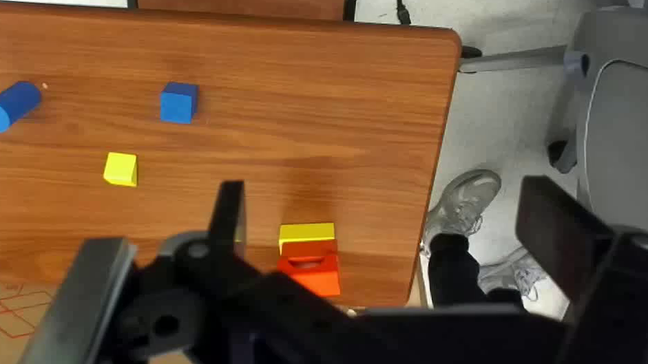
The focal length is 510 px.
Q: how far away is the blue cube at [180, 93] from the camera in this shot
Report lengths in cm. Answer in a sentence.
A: I'd estimate 48.0 cm.
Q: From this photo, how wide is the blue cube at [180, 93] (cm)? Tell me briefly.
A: Close to 3.4 cm.
